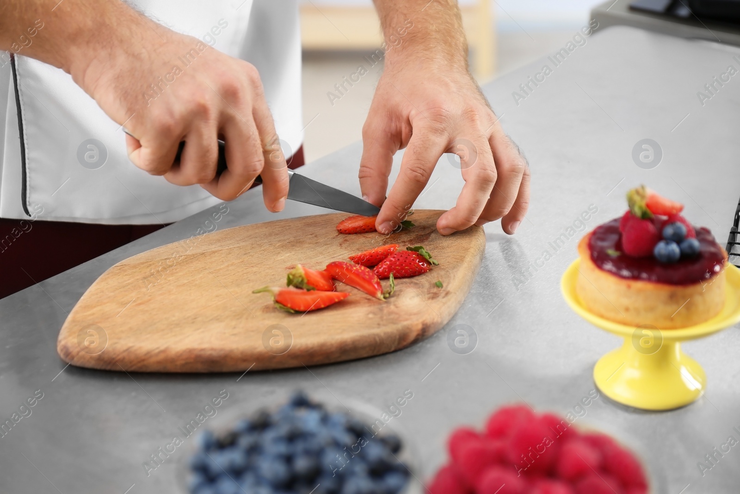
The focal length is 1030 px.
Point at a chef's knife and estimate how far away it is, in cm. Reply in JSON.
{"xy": [305, 189], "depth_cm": 82.3}
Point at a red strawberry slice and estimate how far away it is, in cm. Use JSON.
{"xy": [301, 298], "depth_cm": 70.4}
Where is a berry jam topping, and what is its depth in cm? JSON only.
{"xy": [650, 265], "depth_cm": 59.5}
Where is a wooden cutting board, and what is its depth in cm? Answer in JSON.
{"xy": [243, 323], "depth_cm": 69.9}
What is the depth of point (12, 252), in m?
0.893
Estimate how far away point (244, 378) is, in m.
0.675
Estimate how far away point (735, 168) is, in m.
0.903
